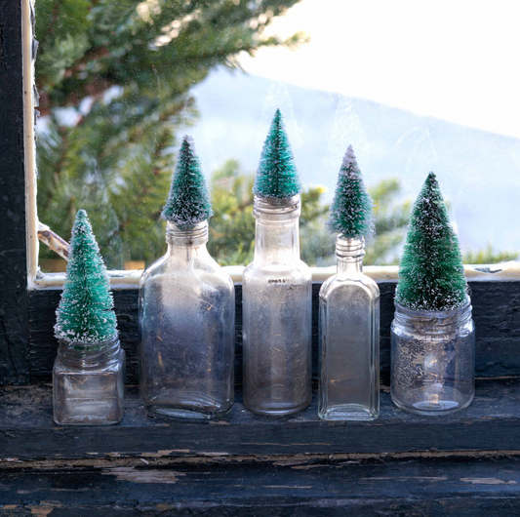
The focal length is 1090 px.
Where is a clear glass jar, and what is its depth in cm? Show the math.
Position in the image: (277, 314)
Edges: (277, 199), (277, 414)
Size in the image = 414 - 199 = 215 px
Real size ≈ 15.9 cm
Depth = focal length * real size / size in the image = 1090 * 15.9 / 215 = 80.6 cm
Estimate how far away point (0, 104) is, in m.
0.795
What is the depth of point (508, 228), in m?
0.857
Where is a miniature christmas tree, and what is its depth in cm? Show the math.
Position in the image: (431, 257)
Edges: (429, 174), (432, 309)
Size in the image = sqrt((432 - 429)^2 + (309 - 174)^2) = 135 px
Real size ≈ 9.9 cm
Depth = focal length * real size / size in the image = 1090 * 9.9 / 135 = 79.9 cm
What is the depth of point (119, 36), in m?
0.821
